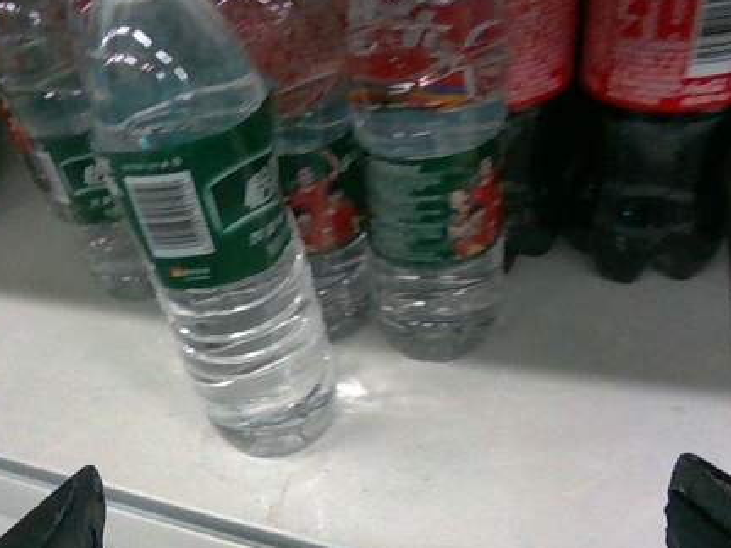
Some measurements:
Give me the range from the camera to the spot at (637,440).
(1) 11.6 inches (2) 6.1 inches

1

i need the depth for the spot at (510,330)
(1) 8.2 inches (2) 13.9 inches

2

Which has the lower depth value, the spot at (716,286) or the spot at (198,486)?
(1) the spot at (716,286) (2) the spot at (198,486)

2

Based on this photo, what's the distance between the spot at (198,486) and the spot at (637,440)?
(1) 16.1 inches (2) 7.7 inches

2

